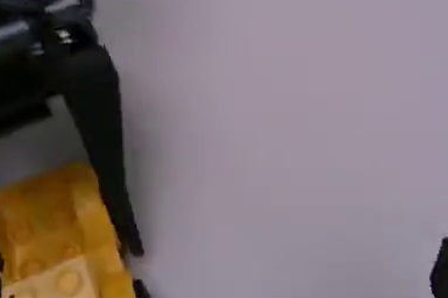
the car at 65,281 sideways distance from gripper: Left: 6 cm
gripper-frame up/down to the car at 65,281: Down: 6 cm
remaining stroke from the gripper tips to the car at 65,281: 5 cm
